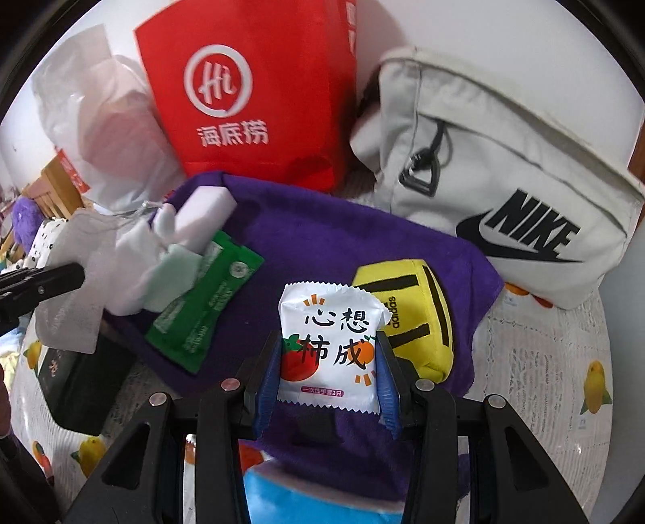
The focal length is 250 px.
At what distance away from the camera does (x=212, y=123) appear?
0.703 feet

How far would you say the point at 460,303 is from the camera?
0.544 feet

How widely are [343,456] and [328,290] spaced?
0.349 feet

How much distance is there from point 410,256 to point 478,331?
0.09m

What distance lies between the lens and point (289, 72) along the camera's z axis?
15.9 cm

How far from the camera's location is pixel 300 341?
0.11 metres

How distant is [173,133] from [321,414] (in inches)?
13.68

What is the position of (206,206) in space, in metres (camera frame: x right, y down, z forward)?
(-0.123, -0.068, 0.225)

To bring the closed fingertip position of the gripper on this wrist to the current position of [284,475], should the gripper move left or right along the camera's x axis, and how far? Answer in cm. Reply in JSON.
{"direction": "left", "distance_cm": 2.4}

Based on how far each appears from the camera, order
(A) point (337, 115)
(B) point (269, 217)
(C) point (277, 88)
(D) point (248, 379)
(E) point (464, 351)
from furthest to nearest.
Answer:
(B) point (269, 217)
(A) point (337, 115)
(C) point (277, 88)
(E) point (464, 351)
(D) point (248, 379)

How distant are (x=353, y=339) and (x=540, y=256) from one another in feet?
0.62

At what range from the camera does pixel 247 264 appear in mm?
224

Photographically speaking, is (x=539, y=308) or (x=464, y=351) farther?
(x=539, y=308)

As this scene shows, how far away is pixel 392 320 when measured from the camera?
15.9 cm

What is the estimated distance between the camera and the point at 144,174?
260 millimetres

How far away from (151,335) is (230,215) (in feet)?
0.52

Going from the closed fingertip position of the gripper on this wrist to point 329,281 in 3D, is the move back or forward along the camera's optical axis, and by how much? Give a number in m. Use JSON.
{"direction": "forward", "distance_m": 0.084}

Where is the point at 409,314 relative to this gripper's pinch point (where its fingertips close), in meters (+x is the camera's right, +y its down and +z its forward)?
(0.053, -0.010, 0.027)

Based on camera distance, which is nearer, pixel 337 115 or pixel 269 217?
pixel 337 115

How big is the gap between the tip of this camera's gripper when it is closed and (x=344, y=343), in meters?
0.02

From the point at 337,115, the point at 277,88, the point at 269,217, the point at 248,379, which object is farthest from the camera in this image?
the point at 269,217

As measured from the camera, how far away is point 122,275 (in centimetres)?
16.0

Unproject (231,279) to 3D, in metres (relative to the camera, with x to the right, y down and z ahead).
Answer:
(-0.087, 0.004, 0.212)

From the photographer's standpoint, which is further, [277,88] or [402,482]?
[277,88]

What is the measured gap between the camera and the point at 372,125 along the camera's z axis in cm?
20.8

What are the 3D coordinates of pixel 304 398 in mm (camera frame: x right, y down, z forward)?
(-10, 54, 98)

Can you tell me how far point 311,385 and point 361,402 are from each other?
2.3 cm
